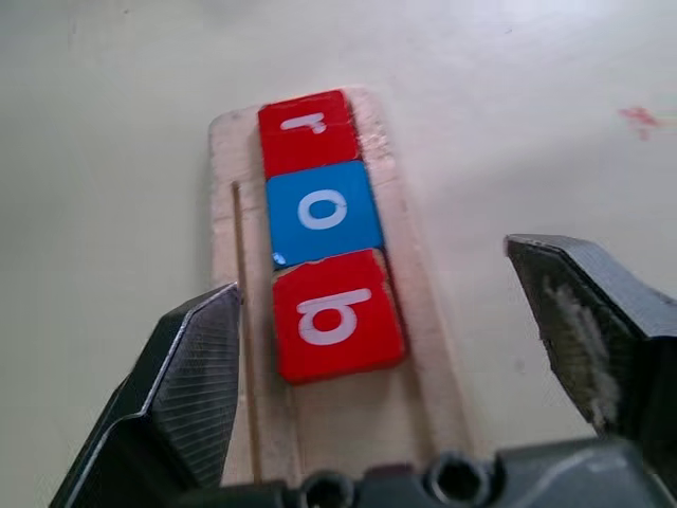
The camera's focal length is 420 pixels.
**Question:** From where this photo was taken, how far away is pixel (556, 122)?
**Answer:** ~14.2 cm

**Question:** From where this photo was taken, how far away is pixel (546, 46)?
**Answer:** ~15.7 cm

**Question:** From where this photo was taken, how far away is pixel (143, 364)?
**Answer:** ~6.8 cm

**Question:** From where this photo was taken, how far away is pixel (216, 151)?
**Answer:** ~14.0 cm

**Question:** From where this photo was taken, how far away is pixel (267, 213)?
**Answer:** ~12.8 cm

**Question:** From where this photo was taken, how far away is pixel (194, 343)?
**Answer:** ~7.6 cm

